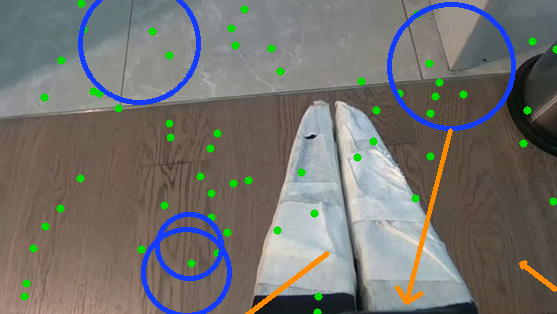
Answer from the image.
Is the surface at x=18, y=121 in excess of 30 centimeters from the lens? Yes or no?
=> yes
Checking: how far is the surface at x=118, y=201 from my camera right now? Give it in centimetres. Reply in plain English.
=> From the lens, the surface at x=118, y=201 is about 74.9 centimeters away.
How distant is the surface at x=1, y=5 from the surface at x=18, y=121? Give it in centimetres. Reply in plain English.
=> The direct distance between the surface at x=18, y=121 and the surface at x=1, y=5 works out to 32.8 centimeters.
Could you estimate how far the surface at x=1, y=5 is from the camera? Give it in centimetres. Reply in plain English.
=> From where the picture was taken, the surface at x=1, y=5 is about 94.7 centimeters away.
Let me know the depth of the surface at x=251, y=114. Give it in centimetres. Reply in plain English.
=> The camera is separated from the surface at x=251, y=114 by 80.0 centimeters.
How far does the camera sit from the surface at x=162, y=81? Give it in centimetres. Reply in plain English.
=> Looking through the camera, the surface at x=162, y=81 is about 84.1 centimeters away.
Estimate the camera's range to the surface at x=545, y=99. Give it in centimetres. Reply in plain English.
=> In this image, the depth of the surface at x=545, y=99 is roughly 68.3 centimeters.
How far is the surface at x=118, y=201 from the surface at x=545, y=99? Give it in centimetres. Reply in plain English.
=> The surface at x=545, y=99 lies at a distance from the surface at x=118, y=201 of about 76.7 centimeters.
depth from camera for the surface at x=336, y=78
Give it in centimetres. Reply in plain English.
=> The picture puts the surface at x=336, y=78 at a depth of 81.9 centimeters.
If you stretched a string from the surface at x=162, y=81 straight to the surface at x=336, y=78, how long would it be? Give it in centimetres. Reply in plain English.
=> The surface at x=336, y=78 lies at a distance from the surface at x=162, y=81 of about 35.2 centimeters.
